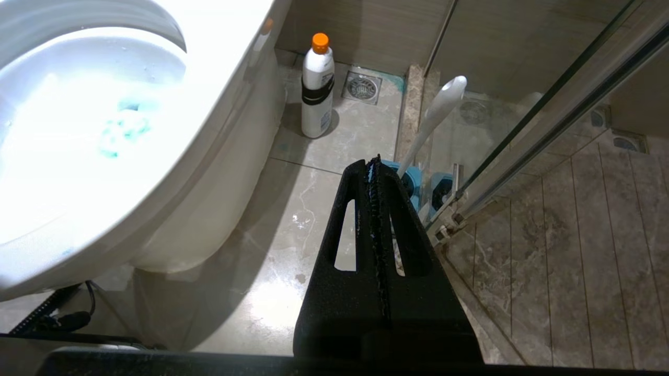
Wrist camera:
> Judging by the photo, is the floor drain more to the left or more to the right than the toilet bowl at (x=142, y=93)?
Right.
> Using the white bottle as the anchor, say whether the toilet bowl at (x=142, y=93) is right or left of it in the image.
Left.
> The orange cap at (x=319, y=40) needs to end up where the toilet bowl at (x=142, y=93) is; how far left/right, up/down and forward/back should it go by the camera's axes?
Left 11.3 inches / down 4.9 inches / back 3.5 inches.
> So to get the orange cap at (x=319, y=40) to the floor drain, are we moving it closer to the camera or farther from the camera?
Farther.
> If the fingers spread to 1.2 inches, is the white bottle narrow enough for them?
No.
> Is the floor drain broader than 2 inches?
Yes.
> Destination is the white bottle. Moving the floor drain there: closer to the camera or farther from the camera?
Closer.
